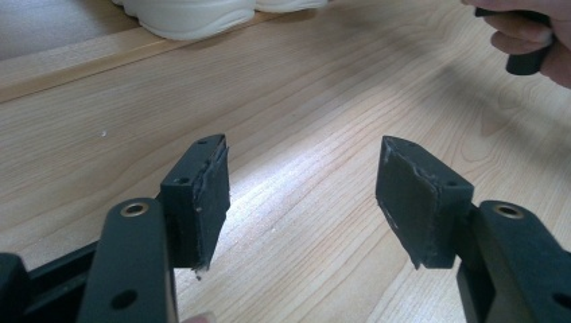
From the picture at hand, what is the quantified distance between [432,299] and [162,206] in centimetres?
15.6

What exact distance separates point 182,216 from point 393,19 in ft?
1.091

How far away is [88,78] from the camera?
0.590 feet

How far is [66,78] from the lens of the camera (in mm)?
174

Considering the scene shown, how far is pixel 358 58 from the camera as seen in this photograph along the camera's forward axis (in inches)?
10.42

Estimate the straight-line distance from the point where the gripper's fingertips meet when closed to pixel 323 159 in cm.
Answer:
8.8

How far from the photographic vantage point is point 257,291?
0.462ft

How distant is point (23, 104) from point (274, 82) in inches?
5.95

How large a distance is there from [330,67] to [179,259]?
208mm

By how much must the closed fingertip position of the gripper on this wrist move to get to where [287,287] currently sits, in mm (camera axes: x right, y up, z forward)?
(-4, -67, 37)

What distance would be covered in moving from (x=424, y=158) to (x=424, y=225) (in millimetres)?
21

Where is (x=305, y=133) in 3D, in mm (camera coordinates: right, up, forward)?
(13, 19, 201)

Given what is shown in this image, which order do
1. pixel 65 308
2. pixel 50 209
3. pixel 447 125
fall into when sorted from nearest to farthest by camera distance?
pixel 65 308
pixel 50 209
pixel 447 125

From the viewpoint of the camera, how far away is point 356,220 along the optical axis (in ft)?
0.574

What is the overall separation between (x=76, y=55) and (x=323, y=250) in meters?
0.189

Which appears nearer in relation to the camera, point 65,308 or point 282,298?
point 65,308

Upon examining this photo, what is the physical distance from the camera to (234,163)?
175 millimetres

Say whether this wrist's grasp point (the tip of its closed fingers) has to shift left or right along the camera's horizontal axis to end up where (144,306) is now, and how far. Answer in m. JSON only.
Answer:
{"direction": "left", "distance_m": 0.028}

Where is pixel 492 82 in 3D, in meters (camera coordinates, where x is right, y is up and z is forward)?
(0.216, 0.083, 0.303)

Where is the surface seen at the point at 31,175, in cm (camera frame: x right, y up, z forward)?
(-12.5, -0.7, 14.2)

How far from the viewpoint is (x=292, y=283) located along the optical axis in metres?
0.147

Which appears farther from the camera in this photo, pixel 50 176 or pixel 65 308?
pixel 50 176

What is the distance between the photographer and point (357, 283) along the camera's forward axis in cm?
15.5

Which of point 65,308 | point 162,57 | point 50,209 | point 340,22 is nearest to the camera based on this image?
point 65,308

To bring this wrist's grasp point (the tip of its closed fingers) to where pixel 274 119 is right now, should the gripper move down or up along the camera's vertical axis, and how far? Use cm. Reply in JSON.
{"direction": "up", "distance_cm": 2.5}

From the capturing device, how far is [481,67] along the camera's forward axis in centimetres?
31.4
